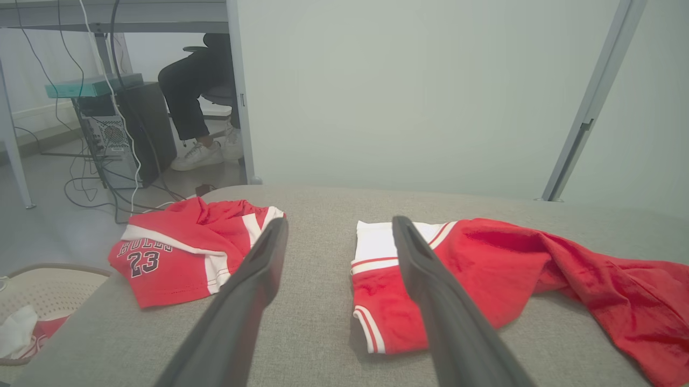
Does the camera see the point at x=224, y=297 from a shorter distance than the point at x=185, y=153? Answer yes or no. yes
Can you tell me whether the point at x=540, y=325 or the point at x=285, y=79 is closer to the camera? the point at x=540, y=325
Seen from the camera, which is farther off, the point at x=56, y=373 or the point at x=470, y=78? the point at x=470, y=78
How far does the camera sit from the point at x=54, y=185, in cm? roughly 133 centimeters
